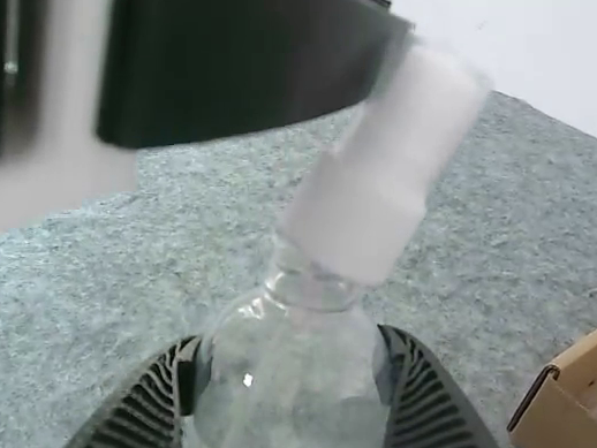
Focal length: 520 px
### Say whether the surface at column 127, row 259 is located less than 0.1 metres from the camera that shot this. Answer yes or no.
no

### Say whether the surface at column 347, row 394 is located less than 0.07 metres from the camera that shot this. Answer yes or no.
no

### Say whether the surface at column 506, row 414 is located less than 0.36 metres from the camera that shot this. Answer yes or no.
yes

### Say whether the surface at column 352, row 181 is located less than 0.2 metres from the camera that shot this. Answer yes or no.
yes

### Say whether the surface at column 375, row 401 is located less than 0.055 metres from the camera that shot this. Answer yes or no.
no

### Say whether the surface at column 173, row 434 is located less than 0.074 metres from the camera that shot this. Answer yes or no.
no

